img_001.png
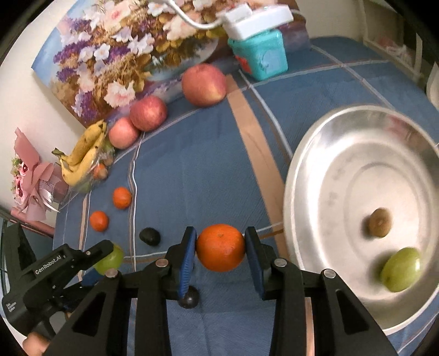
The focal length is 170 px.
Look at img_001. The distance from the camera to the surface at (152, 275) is 66 mm.
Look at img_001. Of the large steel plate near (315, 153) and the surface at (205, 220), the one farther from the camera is the surface at (205, 220).
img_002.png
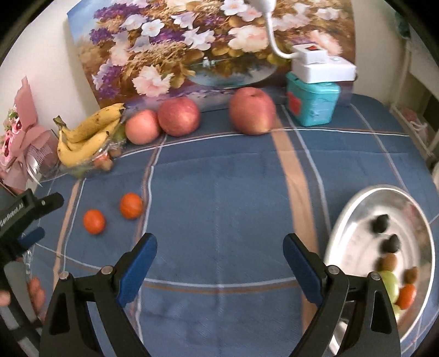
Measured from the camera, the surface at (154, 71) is 247 mm away.
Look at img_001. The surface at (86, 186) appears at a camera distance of 332 mm.
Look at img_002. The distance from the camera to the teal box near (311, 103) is 212 mm.
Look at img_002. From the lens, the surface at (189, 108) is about 255 mm away.
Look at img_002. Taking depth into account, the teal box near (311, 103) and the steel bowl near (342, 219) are 184 mm apart.
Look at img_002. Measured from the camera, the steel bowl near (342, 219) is 137 mm away.
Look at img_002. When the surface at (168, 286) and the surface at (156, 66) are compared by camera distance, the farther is the surface at (156, 66).
